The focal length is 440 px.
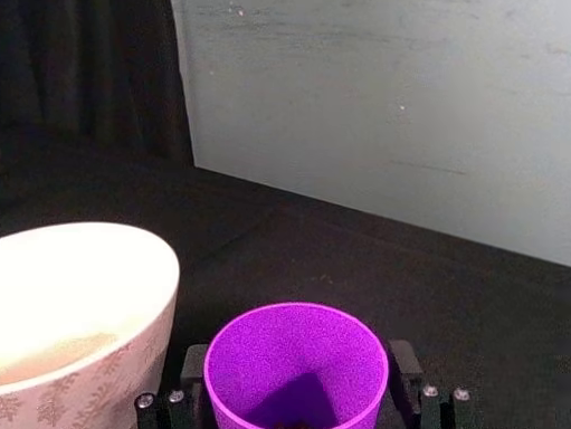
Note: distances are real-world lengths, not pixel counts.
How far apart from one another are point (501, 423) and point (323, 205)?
0.265 meters

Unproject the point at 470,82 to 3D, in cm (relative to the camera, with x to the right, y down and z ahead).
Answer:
(26.3, -18.9, 62.5)

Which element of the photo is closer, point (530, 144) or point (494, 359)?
point (494, 359)

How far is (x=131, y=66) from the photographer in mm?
882

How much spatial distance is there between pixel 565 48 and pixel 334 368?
1.883ft

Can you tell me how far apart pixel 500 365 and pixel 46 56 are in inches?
33.79

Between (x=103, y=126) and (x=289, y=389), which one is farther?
(x=103, y=126)

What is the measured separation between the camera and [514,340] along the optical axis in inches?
11.42

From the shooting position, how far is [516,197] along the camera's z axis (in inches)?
25.73

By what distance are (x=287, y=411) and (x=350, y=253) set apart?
0.222 metres

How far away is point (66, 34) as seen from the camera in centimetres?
79.3

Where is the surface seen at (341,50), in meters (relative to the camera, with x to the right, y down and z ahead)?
(0.092, -0.270, 0.716)

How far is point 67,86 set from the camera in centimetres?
81.8

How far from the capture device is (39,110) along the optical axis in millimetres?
794

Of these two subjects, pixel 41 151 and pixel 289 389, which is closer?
pixel 289 389

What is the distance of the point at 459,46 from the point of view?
0.615 m

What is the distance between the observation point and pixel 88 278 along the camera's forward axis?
0.270m
